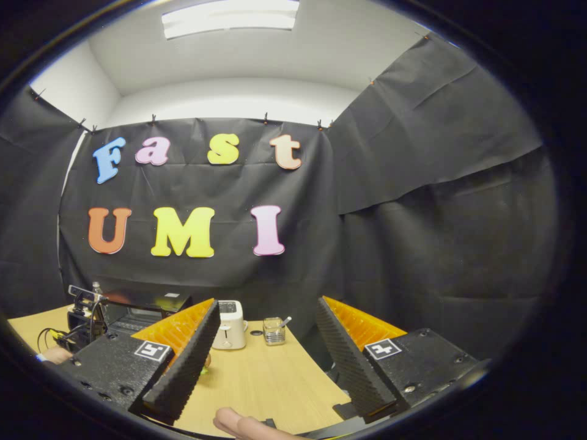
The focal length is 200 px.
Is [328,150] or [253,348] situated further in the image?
[328,150]

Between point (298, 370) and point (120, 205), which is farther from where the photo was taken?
point (120, 205)

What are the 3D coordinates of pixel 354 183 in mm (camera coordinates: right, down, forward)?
(348, -231, 1050)

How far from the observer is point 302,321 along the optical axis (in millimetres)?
1042

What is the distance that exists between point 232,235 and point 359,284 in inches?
30.11

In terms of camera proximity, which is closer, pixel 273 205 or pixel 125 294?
pixel 125 294

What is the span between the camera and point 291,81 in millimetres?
1569

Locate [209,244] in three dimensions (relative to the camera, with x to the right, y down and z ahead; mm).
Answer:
(-458, 151, 1007)

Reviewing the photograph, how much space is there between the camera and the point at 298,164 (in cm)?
122.7

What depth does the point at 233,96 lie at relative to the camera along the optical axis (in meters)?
1.270

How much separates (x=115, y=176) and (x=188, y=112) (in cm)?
72.9

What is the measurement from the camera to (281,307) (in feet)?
3.428

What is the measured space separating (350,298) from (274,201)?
2.551ft

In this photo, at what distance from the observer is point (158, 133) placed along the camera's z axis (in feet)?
3.085

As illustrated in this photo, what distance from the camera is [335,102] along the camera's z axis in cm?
155.1

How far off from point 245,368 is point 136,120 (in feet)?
5.459

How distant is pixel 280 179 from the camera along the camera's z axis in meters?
1.196

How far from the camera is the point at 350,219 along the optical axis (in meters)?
1.110

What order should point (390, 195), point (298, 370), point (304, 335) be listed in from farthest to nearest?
point (304, 335) > point (390, 195) > point (298, 370)

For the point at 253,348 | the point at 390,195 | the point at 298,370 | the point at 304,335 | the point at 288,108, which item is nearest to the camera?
the point at 298,370

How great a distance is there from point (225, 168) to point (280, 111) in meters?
0.751

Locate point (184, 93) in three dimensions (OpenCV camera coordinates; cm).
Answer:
(-80.9, -119.1, 109.4)

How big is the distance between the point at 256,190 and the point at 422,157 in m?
0.895
